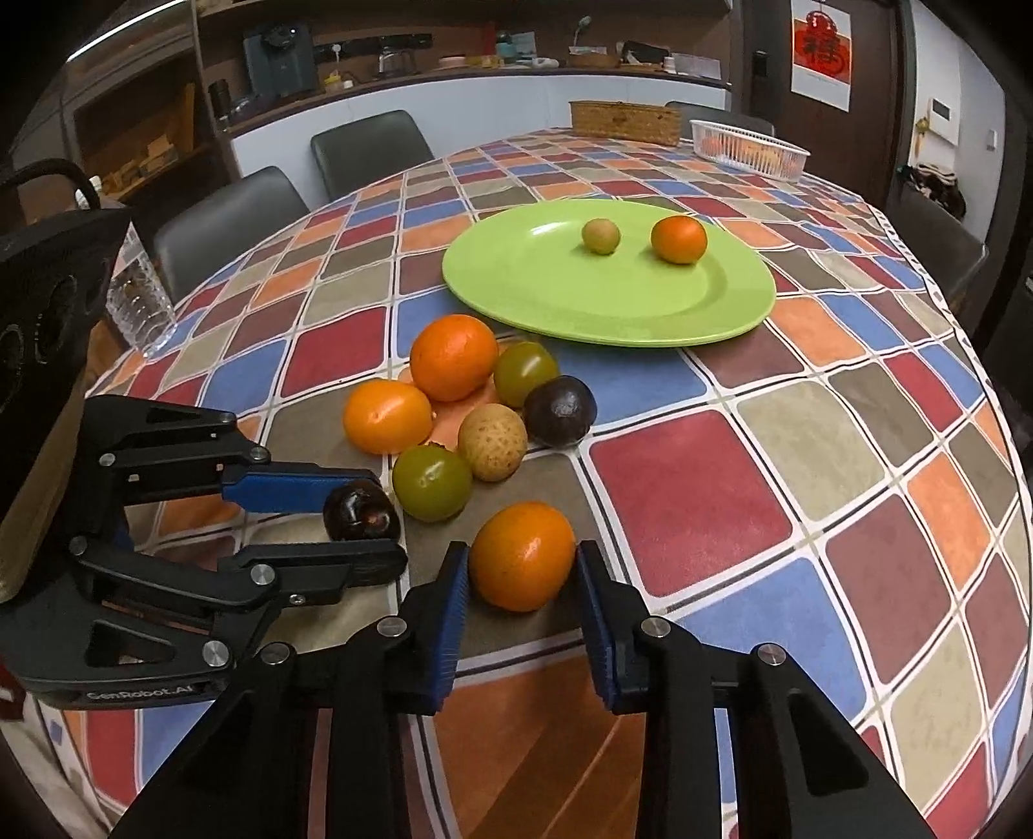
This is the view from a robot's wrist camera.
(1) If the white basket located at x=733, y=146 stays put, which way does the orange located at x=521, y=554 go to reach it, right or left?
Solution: Right
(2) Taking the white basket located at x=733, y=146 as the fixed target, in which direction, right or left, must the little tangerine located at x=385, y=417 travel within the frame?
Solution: Right
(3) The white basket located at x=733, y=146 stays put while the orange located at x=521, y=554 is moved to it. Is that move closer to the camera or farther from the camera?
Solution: Farther
